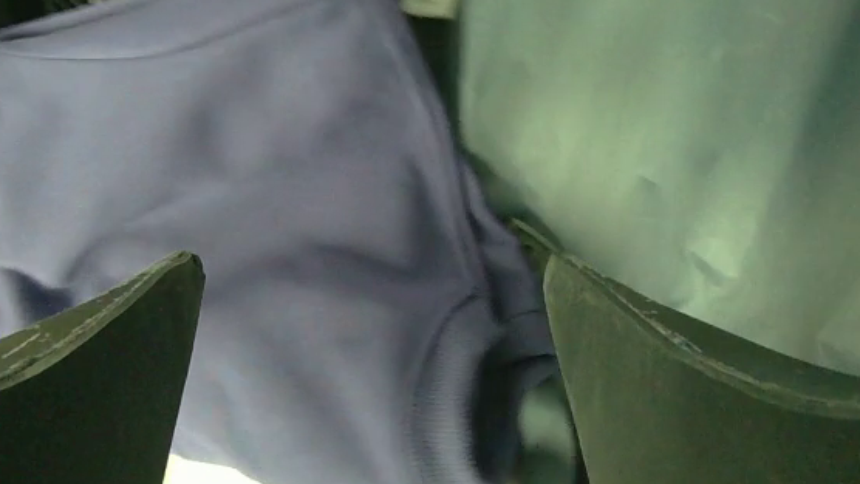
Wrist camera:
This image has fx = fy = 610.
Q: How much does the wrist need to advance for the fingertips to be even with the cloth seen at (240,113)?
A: 14.3 centimeters
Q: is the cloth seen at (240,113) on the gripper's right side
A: No
